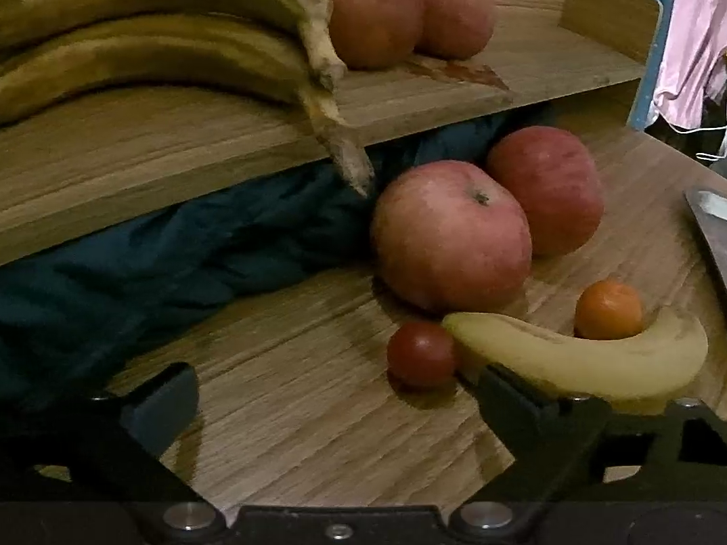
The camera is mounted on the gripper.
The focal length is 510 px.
Operator: If a strip of tape covers one side edge of the picture far enough to hide the orange near (609, 308) but not the cherry tomato near (421, 354), which edge is it on: left or right?
Robot: right
Operator: Sorting the orange near (609, 308) and the cherry tomato near (421, 354) by pixel x in ascending order, which comes first, the orange near (609, 308) or the cherry tomato near (421, 354)?
Robot: the cherry tomato
